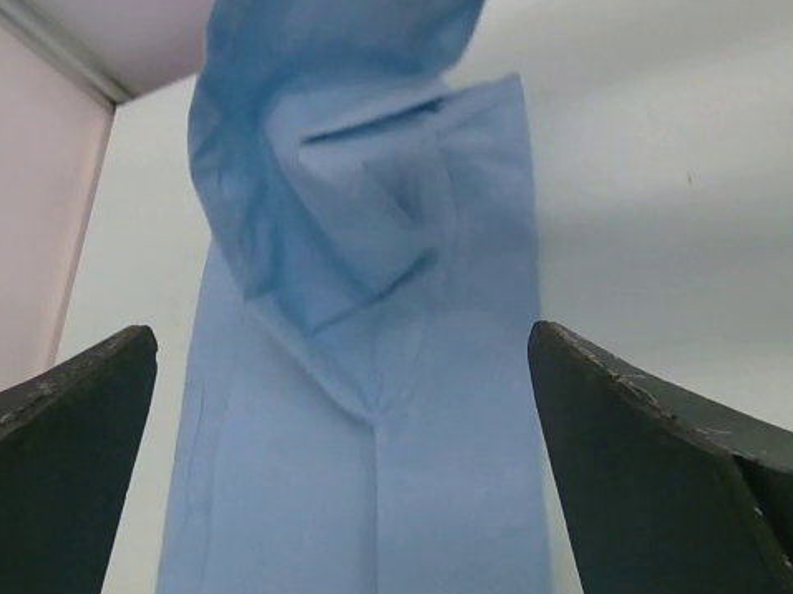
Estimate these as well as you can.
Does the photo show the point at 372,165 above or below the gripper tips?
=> In the photo, the point at 372,165 is above the gripper tips.
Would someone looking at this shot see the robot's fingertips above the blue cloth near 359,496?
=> Yes.
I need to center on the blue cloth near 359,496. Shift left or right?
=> I'd say right.
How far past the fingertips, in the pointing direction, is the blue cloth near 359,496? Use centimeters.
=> 4.6 centimeters.
